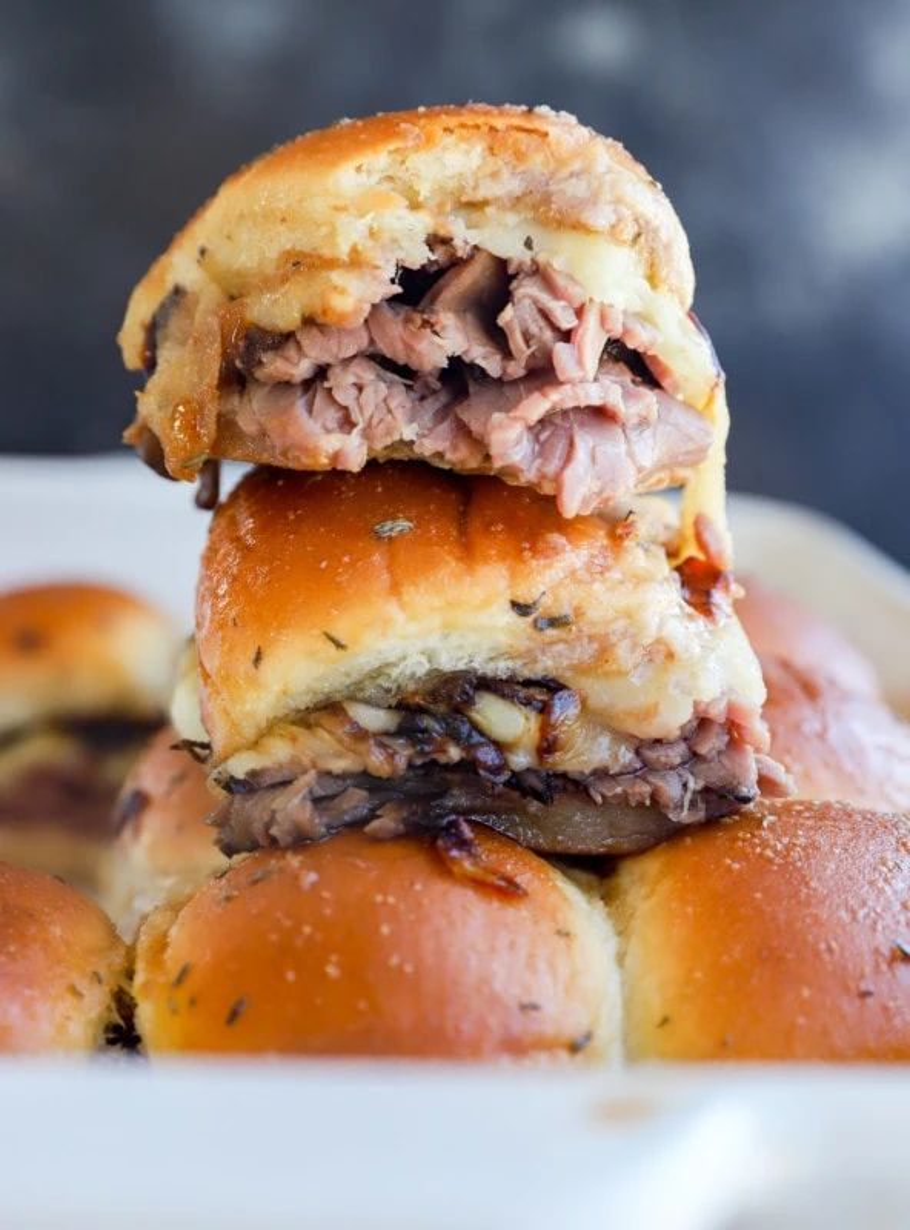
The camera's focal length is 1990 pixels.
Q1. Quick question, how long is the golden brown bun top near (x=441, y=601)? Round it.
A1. about 6 cm

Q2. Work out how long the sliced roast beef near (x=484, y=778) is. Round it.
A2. about 7 cm

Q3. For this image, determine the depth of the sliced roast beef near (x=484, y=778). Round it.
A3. about 24 cm

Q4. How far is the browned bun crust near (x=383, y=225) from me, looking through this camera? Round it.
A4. about 23 cm

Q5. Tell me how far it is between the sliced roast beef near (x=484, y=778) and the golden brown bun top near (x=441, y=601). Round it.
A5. about 2 cm

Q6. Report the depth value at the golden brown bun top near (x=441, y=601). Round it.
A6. about 23 cm

